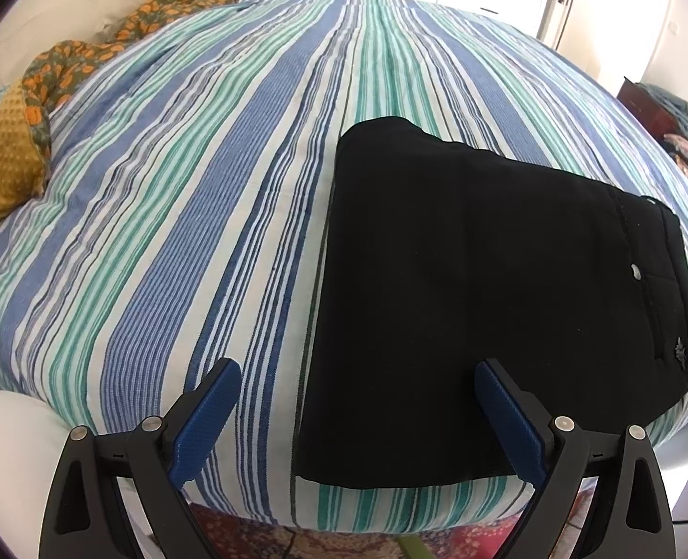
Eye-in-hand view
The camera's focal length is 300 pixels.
Query: Can the camera see the black pants right now? Return a boolean.
Result: true
Query: Give the pixel coordinates of a striped bedspread. (Use 'None' if it's out of view.)
Result: <206, 210>
